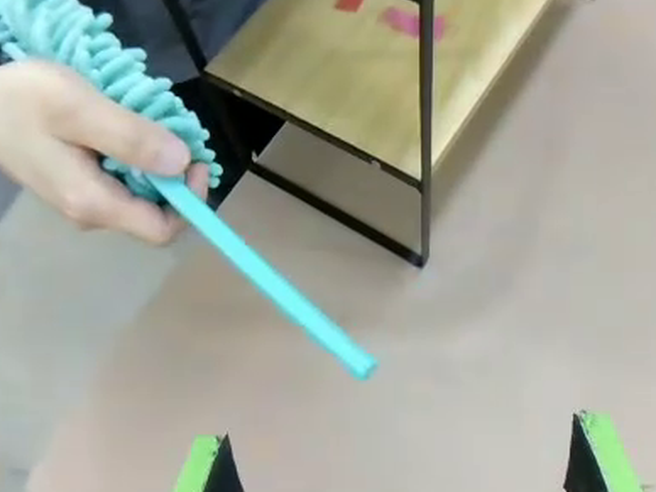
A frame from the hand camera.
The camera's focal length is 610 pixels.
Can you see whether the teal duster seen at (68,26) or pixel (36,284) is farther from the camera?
pixel (36,284)

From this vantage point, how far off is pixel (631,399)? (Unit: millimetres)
474

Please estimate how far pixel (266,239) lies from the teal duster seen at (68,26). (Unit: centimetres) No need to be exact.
32

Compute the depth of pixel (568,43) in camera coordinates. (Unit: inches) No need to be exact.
24

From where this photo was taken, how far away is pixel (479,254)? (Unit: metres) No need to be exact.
0.55

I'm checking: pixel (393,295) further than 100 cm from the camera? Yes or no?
no

